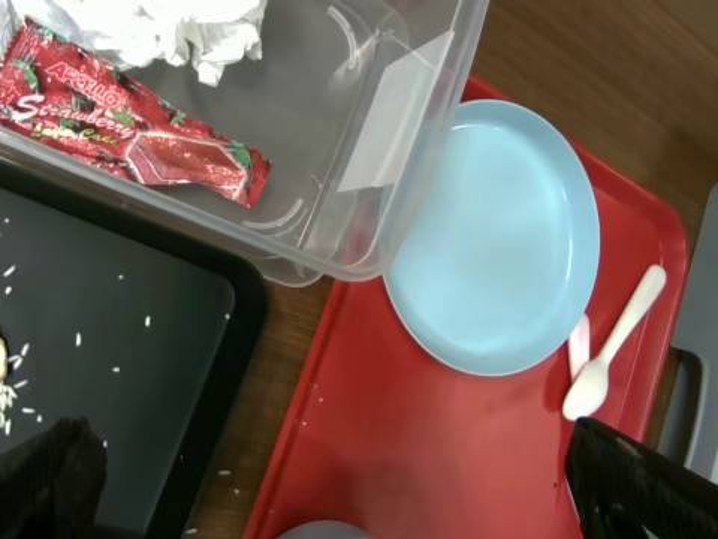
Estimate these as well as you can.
Estimate the camera's range to the surface at [180, 310]. I need it in inches. Leave out the unit.
10.4
Say whether the surface at [268, 50] is located less than 4.9 inches from the camera that shot this. Yes or no?
no
Which is more close to camera, the surface at [100, 213] or the surface at [452, 232]?
surface at [100, 213]
